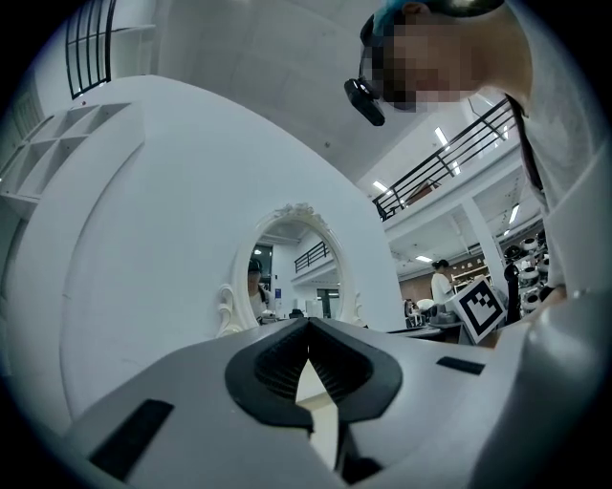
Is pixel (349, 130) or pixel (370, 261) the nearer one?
pixel (370, 261)
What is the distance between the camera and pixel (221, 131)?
around 0.749 m
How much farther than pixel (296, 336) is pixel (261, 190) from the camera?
around 0.612 m
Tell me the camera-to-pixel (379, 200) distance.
around 3.634 m
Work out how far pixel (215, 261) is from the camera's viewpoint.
around 0.473 m
